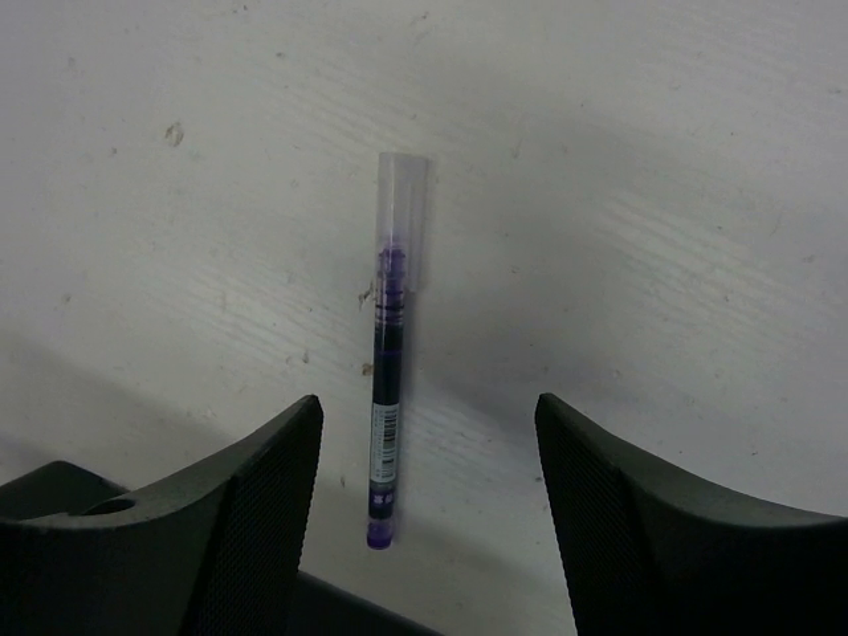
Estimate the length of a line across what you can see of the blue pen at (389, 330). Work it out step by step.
Actual size: about 14.1 cm
Endpoints: (371, 546), (404, 153)
Apparent size = sqrt((404 - 371)^2 + (546 - 153)^2) = 394 px
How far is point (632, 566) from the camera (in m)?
0.07
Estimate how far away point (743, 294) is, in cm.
15.7
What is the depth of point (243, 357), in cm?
19.6
